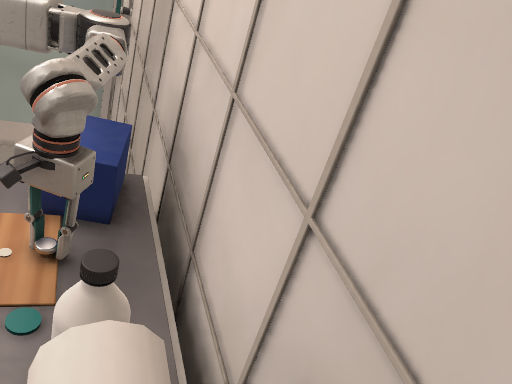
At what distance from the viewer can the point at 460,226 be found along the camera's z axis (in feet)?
0.945

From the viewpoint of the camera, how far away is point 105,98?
2459mm

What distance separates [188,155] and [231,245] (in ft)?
1.037

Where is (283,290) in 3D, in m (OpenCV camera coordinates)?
(0.029, 0.103, 0.495)

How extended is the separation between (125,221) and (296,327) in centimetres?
54.0

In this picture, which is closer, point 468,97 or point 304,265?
point 468,97

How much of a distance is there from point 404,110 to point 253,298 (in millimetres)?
318

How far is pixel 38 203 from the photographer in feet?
2.462

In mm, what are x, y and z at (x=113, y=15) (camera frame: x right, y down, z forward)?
(-274, -339, 908)

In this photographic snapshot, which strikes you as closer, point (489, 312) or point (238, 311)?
point (489, 312)

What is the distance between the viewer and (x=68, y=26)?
90.0 centimetres

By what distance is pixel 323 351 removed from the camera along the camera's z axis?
42.0cm

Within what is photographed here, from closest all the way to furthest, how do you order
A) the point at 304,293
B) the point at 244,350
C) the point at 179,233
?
the point at 304,293 → the point at 244,350 → the point at 179,233

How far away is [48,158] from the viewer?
0.664m

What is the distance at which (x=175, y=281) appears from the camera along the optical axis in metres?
0.945

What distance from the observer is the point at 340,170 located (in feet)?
1.367

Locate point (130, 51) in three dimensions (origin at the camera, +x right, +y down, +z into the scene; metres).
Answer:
(-0.517, -0.579, 1.948)

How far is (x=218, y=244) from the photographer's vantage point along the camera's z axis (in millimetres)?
713

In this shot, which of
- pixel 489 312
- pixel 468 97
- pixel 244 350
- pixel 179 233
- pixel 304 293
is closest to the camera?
pixel 489 312

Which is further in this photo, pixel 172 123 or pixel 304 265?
pixel 172 123

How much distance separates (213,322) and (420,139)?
480mm

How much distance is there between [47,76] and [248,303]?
0.388m

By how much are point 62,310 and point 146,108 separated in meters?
1.010
